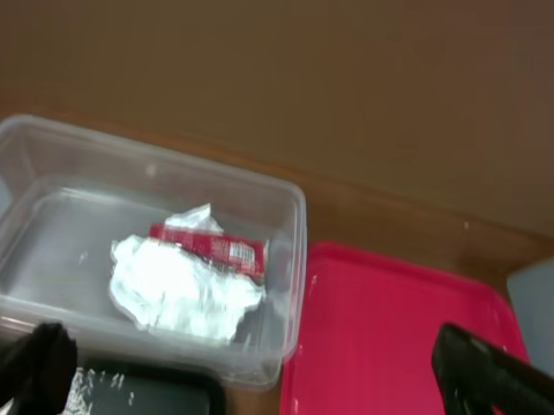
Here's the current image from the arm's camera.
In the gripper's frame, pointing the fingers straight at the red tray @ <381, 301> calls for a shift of 15.6 centimetres right and 23.3 centimetres down.
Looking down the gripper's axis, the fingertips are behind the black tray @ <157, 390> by 16.7 centimetres.
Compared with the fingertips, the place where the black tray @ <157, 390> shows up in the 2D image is lower.
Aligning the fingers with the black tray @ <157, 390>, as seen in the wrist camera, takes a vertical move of 23.4 centimetres down.
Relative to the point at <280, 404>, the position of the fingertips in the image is higher.
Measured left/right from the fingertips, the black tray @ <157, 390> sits 9.1 centimetres left.
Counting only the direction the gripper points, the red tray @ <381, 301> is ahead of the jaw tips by 29.3 centimetres.
